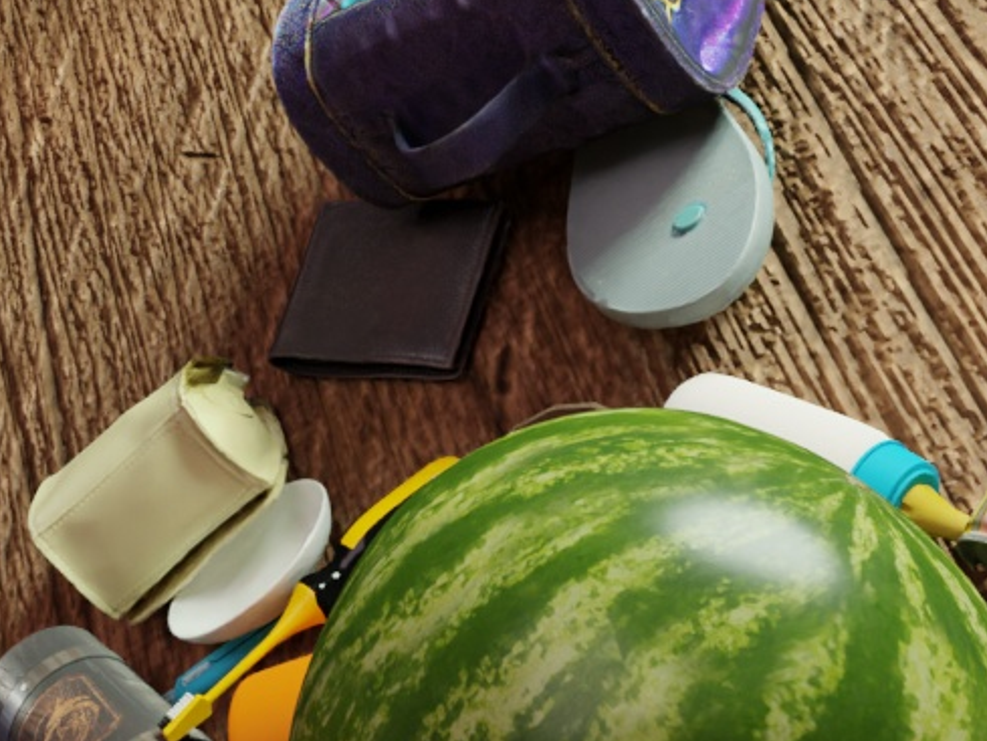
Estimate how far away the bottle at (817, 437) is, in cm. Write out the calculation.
Edge pixels: (684, 381), (972, 522)
Actual size ≈ 13.0 cm
Size in pixels = sqrt((972 - 684)^2 + (522 - 381)^2) = 321 px
Focal length ≈ 1850 px
Depth = focal length * actual size / size in pixels = 1850 * 13.0 / 321 = 74.9 cm
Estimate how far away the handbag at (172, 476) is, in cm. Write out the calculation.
Edge pixels: (64, 576), (265, 405)
Actual size ≈ 13.7 cm
Size in pixels = sqrt((265 - 64)^2 + (576 - 405)^2) = 264 px
Depth = focal length * actual size / size in pixels = 1850 * 13.7 / 264 = 96.0 cm
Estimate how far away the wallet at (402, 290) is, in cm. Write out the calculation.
Edge pixels: (271, 361), (500, 207)
Actual size ≈ 14.4 cm
Size in pixels = sqrt((500 - 271)^2 + (361 - 207)^2) = 276 px
Depth = focal length * actual size / size in pixels = 1850 * 14.4 / 276 = 96.5 cm
